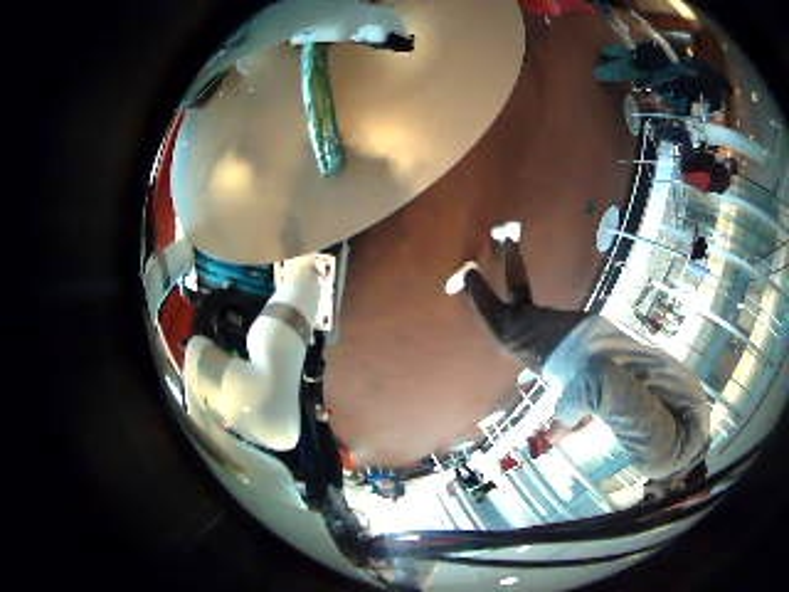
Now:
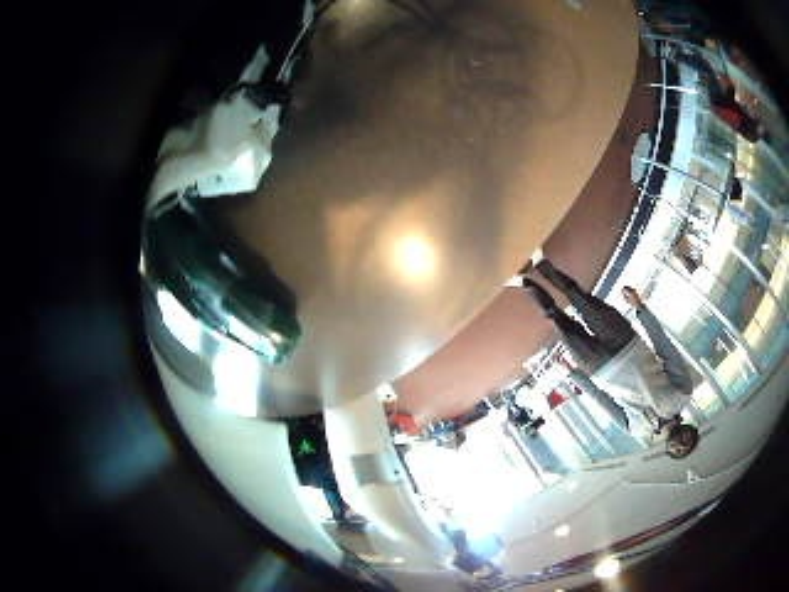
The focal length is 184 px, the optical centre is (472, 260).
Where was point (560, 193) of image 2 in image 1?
[436, 165]
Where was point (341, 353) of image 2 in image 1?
[338, 197]
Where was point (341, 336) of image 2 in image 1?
[345, 186]
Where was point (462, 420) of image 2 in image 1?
[404, 473]
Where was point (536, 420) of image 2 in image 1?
[486, 484]
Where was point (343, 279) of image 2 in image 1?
[360, 164]
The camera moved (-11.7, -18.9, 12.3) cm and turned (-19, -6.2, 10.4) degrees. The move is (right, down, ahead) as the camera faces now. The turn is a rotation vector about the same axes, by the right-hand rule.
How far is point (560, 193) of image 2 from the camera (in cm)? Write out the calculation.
Same point in image 1: (436, 165)
Lens distortion: too large to triangulate
Depth ~ 9.7 cm
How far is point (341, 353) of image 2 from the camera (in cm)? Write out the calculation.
Same point in image 1: (338, 197)
Lens distortion: too large to triangulate
Depth ~ 9.0 cm
